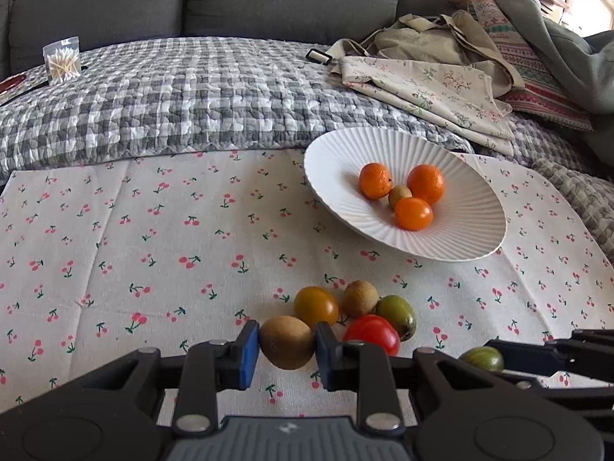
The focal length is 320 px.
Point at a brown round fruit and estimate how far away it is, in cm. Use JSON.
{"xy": [287, 339], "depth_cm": 13.4}
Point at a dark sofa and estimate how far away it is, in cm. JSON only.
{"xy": [205, 0], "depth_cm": 62.5}
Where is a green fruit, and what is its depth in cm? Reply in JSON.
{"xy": [397, 316], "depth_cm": 21.3}
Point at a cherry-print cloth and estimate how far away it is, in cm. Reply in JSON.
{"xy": [161, 243], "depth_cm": 26.8}
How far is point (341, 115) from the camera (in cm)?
39.0
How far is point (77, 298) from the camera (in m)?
0.220
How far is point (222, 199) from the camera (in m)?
0.310
